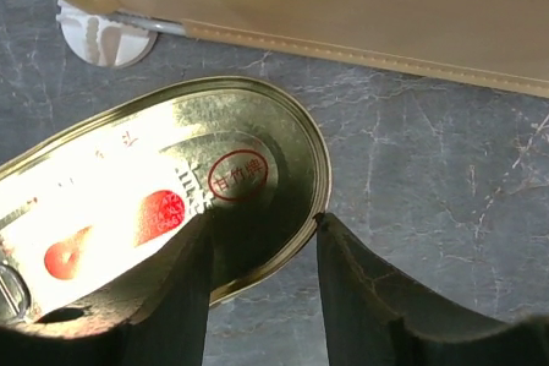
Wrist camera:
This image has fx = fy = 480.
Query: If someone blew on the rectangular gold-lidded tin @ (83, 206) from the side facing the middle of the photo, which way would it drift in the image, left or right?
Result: left
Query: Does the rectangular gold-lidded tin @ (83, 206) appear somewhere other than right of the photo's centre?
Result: yes
